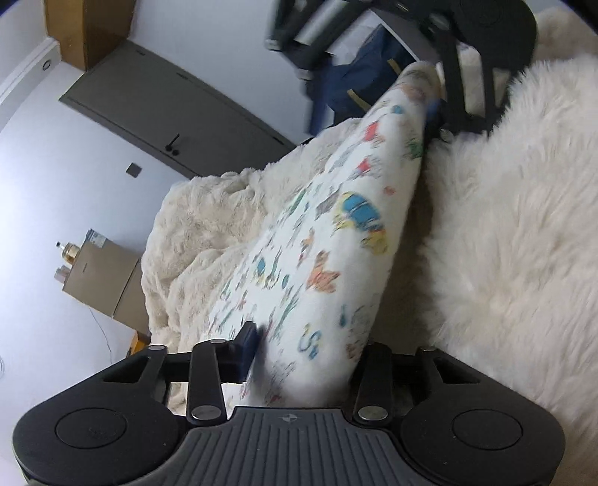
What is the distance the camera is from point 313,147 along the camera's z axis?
1.460ft

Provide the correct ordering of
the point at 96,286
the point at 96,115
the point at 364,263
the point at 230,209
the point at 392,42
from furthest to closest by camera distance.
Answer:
1. the point at 96,115
2. the point at 96,286
3. the point at 392,42
4. the point at 230,209
5. the point at 364,263

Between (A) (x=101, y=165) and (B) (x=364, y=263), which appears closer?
(B) (x=364, y=263)

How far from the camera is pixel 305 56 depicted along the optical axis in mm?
129

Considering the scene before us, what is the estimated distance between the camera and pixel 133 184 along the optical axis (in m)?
1.712

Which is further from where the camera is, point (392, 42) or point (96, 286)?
point (96, 286)

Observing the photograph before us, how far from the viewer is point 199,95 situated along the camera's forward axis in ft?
6.224

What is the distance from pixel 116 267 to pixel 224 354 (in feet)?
5.067

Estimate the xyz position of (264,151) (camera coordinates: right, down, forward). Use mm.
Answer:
(-219, -944, 2196)

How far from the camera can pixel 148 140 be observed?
1734mm

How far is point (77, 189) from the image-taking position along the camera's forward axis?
4.904 feet

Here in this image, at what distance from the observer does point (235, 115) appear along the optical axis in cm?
206.4

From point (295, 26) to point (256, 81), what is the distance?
2.120 m

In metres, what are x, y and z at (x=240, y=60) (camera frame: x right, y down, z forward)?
(-0.370, -1.495, 1.633)

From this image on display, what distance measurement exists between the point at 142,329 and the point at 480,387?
164.5 centimetres

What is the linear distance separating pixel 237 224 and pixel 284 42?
1.580 ft

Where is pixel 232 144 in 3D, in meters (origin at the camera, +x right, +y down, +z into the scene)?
(-0.462, -0.958, 2.060)

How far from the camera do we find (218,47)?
1550 millimetres

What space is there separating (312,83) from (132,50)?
261.2cm

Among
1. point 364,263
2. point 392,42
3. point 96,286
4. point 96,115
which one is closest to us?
point 364,263

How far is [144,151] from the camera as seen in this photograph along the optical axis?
1.740m

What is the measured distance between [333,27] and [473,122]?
8.9 cm

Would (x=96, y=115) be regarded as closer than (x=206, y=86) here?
Yes
